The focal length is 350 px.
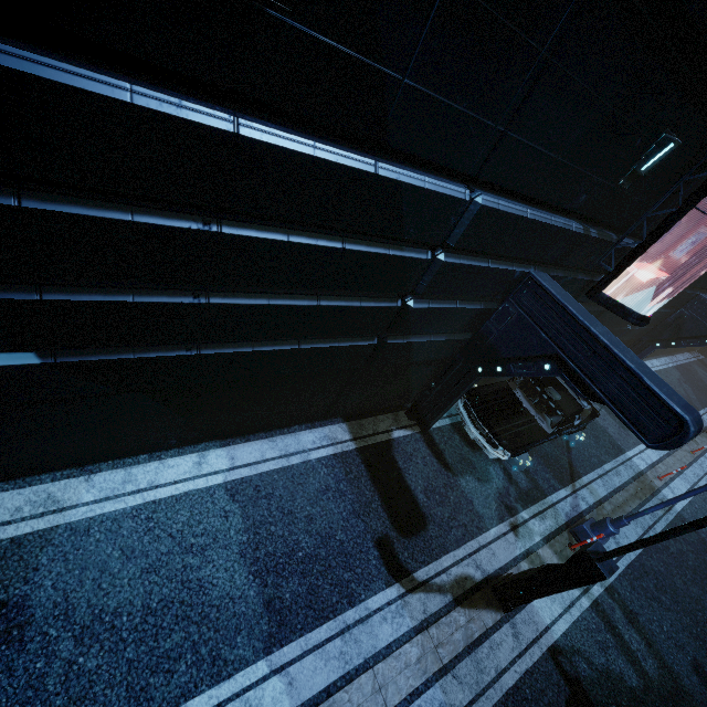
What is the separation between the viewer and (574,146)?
16.6ft

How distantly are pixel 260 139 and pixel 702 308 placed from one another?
58.0 ft

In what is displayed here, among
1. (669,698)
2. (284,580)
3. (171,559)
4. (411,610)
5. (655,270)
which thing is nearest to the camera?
(171,559)

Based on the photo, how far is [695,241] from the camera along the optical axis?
844 centimetres

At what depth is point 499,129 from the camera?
4.31 meters

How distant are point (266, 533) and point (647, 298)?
43.2 ft

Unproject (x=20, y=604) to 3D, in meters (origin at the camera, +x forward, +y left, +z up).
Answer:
(4.67, 4.40, -3.32)

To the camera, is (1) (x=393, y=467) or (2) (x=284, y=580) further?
(1) (x=393, y=467)

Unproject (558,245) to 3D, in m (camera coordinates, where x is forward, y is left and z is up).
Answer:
(6.56, -3.80, 2.00)

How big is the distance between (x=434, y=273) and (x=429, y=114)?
229 cm

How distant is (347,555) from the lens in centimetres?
675

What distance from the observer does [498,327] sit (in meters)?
7.33

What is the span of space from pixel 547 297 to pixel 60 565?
8932 mm

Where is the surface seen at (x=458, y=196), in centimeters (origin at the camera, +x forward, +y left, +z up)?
(458, -137, 204)

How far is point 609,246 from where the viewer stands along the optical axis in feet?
24.5

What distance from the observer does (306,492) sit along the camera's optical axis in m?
7.27

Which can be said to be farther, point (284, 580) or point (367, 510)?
point (367, 510)

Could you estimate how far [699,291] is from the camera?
542 inches

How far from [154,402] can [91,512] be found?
6.80ft

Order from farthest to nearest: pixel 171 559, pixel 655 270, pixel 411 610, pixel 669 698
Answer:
pixel 655 270, pixel 669 698, pixel 411 610, pixel 171 559

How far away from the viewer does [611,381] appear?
5801 mm

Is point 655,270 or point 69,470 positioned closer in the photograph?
point 69,470

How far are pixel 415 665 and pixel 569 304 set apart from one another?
22.2ft
